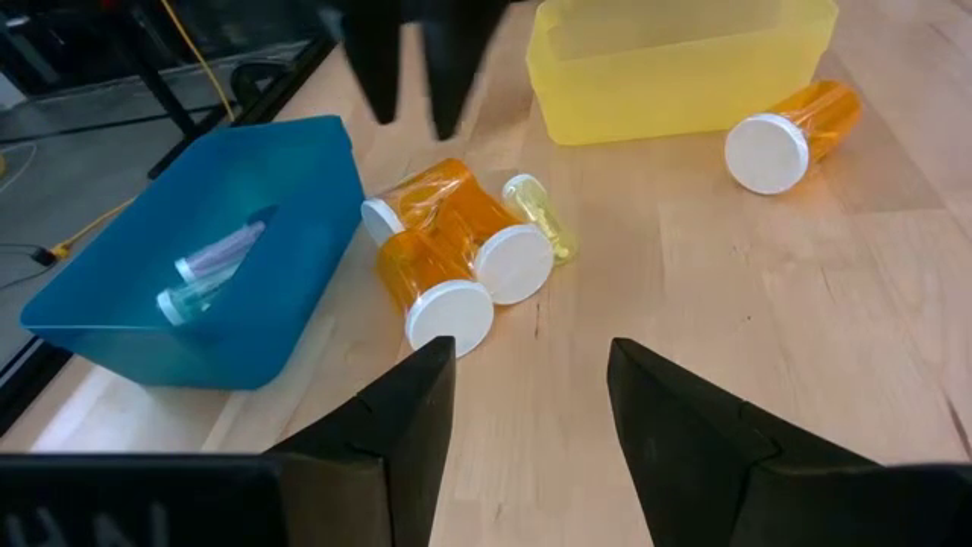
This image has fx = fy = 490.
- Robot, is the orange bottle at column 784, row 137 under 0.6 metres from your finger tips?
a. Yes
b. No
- a
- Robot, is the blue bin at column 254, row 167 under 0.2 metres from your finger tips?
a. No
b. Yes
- a
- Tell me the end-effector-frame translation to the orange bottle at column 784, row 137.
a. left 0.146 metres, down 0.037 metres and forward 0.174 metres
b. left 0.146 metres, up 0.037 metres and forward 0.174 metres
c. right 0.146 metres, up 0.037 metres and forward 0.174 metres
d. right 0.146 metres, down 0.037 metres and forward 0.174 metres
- c
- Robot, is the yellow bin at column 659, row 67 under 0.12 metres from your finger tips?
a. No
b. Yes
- a
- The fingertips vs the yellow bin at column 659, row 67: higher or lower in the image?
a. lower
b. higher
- a
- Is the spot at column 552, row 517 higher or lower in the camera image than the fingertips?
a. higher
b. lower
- b
